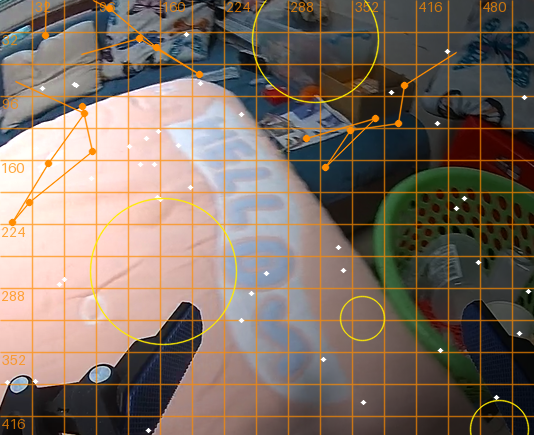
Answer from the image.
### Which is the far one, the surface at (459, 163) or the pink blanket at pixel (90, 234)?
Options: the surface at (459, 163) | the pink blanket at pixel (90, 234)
the surface at (459, 163)

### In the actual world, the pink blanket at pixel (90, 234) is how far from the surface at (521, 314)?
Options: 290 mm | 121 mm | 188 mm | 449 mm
449 mm

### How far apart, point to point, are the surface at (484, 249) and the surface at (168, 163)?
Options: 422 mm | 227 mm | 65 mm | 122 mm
422 mm

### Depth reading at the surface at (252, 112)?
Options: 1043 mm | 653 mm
1043 mm

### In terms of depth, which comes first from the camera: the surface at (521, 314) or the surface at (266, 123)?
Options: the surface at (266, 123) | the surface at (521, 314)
the surface at (521, 314)

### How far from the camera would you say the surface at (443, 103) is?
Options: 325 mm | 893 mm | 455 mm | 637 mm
637 mm

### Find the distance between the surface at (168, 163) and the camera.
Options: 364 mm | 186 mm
364 mm

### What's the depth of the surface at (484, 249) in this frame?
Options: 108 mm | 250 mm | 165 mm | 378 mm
378 mm

